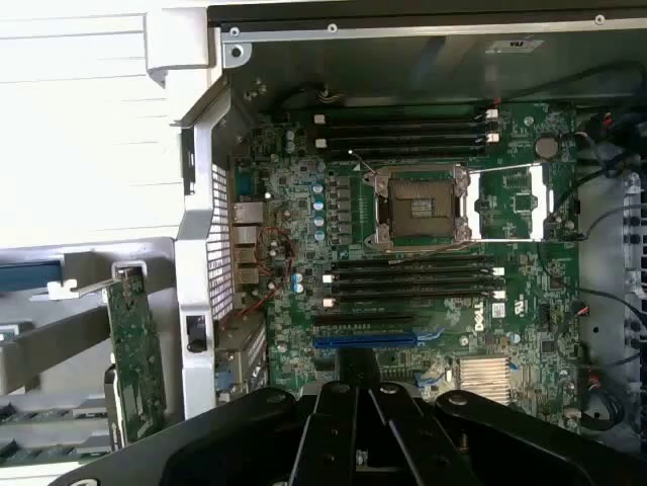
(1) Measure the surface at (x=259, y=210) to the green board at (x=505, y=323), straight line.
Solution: 247 millimetres
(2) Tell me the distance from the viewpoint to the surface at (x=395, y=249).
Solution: 360 millimetres
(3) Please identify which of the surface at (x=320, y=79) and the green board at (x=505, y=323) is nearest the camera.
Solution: the surface at (x=320, y=79)
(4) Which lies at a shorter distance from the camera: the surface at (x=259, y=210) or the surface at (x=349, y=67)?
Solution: the surface at (x=349, y=67)
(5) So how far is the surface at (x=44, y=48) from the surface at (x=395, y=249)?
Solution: 375 millimetres
